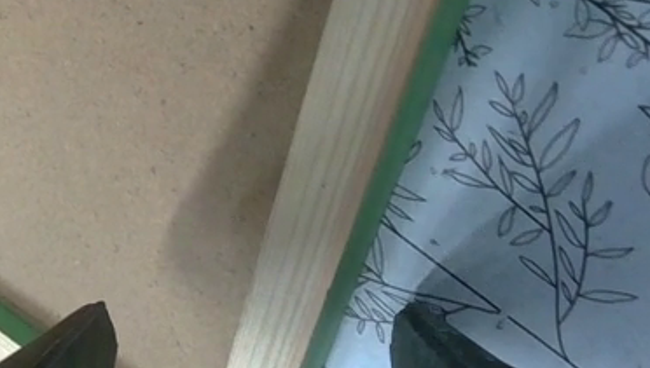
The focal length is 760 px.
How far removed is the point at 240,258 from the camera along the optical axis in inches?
6.05

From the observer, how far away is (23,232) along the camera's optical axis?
183mm

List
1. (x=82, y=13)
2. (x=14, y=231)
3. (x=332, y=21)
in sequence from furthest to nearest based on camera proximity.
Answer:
(x=14, y=231) > (x=82, y=13) > (x=332, y=21)

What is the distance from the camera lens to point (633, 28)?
4.51 inches

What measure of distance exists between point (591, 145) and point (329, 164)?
41mm

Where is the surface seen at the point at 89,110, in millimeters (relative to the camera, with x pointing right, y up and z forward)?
(-50, 15, 157)

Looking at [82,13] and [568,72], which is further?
[82,13]

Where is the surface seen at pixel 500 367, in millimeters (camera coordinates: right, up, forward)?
(24, -26, 106)

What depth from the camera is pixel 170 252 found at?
16.2 cm

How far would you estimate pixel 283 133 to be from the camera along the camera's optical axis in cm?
13.8

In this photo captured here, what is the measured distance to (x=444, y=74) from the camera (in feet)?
0.43

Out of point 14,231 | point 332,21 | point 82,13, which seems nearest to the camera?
point 332,21

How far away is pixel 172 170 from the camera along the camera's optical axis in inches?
6.03

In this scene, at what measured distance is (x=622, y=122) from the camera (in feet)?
0.40

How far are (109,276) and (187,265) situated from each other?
2.6cm

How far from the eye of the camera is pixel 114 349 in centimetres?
14.2

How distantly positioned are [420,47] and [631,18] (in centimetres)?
3.0

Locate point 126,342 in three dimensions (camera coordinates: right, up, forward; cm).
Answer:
(-4.9, -3.9, 18.1)

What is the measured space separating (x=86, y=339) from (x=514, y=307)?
0.251 feet

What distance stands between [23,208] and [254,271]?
66 mm

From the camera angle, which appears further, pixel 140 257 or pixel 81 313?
pixel 140 257

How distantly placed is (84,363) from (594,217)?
86 millimetres
